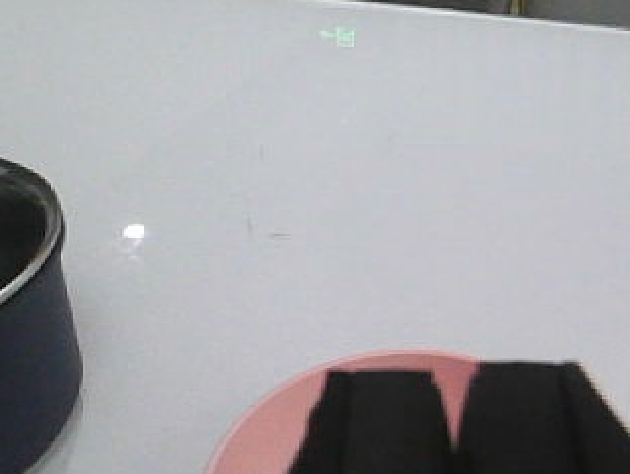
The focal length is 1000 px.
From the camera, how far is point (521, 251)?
56.2cm

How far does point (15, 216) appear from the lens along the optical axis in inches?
17.56

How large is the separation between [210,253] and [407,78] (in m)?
0.27

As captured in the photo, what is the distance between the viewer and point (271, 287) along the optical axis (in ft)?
1.80

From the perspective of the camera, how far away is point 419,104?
74.0 cm

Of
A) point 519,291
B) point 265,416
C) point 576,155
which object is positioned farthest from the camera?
point 576,155

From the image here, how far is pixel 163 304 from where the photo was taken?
543 mm

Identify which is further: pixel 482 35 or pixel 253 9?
pixel 253 9

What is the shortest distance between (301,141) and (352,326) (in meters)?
0.22

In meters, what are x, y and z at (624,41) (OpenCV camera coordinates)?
(0.262, -0.165, 0.820)

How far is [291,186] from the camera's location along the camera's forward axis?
2.121 ft

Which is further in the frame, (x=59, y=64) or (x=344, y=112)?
(x=59, y=64)

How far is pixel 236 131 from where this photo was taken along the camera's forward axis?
71.8cm

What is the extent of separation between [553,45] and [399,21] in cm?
14.7

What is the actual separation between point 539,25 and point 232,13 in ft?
0.93

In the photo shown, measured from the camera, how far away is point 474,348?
19.40 inches

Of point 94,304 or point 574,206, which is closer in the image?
point 94,304

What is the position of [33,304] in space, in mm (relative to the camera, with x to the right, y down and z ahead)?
(-107, 25, 406)

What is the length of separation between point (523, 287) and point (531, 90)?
0.26m

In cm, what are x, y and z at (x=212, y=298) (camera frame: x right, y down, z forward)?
(-5.4, 3.2, 54.4)

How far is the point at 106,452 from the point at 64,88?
0.42m

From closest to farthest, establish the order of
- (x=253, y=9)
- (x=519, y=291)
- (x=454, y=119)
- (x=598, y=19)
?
(x=519, y=291)
(x=454, y=119)
(x=253, y=9)
(x=598, y=19)

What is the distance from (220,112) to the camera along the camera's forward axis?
0.75 m
